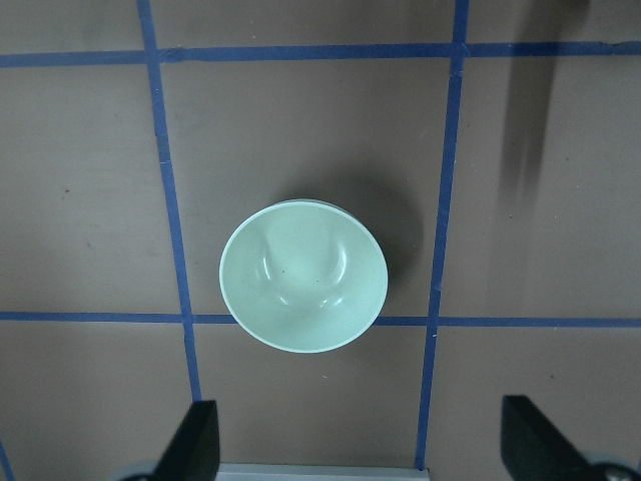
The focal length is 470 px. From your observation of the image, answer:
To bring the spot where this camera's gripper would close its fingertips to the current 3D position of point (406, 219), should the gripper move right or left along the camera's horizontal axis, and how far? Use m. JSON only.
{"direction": "right", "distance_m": 0.061}

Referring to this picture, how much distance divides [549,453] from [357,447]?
0.428 metres

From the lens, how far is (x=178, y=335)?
461mm

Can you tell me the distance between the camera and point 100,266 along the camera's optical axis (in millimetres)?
435

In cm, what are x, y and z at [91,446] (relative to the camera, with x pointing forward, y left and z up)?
(52.4, 26.0, -23.1)

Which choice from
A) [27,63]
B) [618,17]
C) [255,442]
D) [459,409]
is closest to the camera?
[618,17]

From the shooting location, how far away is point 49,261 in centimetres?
43.5

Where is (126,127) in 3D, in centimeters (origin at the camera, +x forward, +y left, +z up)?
(38.4, 16.1, 9.5)

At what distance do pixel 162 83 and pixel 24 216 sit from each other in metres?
0.183

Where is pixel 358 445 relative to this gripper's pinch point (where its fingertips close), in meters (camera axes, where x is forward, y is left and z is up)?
(0.344, -0.027, -0.163)

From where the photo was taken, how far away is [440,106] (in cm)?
36.7

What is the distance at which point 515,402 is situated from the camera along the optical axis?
0.138m

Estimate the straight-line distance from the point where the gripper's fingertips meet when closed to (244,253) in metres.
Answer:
0.249

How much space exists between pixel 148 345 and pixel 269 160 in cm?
22.9

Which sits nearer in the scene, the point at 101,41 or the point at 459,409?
the point at 101,41

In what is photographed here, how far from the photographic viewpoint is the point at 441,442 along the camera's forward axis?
496 mm

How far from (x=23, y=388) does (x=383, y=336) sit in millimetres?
387

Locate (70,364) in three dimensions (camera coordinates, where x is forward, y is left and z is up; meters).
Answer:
(0.481, 0.260, -0.127)

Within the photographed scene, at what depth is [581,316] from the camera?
0.432m

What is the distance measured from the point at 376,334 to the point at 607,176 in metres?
0.241

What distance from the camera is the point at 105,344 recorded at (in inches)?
18.45

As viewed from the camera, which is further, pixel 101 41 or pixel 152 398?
pixel 152 398

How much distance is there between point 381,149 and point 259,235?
0.412 feet

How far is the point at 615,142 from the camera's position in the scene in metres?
0.371

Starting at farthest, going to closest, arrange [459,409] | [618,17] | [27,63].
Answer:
[459,409]
[27,63]
[618,17]

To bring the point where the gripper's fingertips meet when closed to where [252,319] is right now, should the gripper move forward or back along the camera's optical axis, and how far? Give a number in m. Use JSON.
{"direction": "forward", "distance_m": 0.234}

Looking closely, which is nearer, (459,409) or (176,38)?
(176,38)
